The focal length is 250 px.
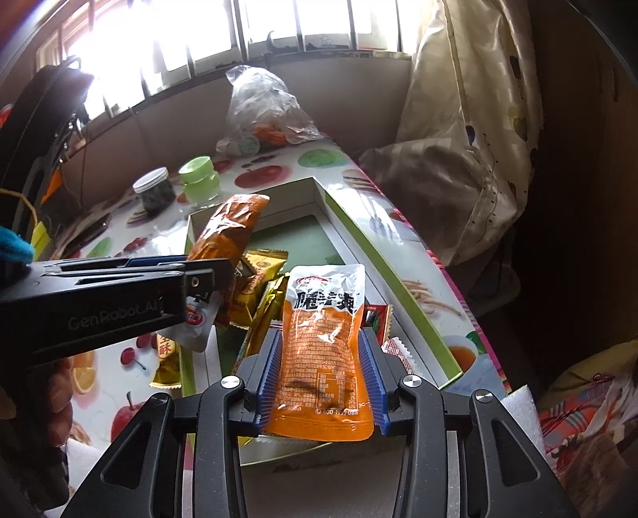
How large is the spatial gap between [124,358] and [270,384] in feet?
0.599

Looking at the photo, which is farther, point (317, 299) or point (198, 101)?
point (198, 101)

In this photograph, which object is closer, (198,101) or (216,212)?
(216,212)

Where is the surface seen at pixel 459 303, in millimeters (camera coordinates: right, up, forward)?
(114, -26, 172)

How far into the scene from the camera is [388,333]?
15.5cm

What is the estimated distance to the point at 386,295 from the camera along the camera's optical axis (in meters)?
0.173

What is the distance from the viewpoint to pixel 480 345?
0.472ft

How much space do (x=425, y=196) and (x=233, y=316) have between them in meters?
0.494

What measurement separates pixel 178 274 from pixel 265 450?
11.2cm

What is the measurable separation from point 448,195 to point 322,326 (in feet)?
1.577

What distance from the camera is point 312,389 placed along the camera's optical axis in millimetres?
104

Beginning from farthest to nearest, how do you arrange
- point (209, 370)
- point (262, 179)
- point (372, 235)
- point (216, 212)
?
point (262, 179), point (372, 235), point (216, 212), point (209, 370)

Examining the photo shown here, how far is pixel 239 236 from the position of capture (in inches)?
6.33

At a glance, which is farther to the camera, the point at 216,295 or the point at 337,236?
the point at 337,236

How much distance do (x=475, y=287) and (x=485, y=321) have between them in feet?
0.659

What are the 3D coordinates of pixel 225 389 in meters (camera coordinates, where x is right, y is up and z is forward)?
(-0.031, -0.040, 0.071)

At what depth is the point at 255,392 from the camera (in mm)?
73

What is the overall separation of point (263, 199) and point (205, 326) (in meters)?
0.099

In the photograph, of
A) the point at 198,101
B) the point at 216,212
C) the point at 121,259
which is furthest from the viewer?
the point at 198,101

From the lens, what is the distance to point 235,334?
17.4 centimetres

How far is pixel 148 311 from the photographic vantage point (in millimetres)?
63

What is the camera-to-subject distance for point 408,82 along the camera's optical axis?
496 millimetres

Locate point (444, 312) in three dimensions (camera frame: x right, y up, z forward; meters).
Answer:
(0.096, -0.031, 0.168)
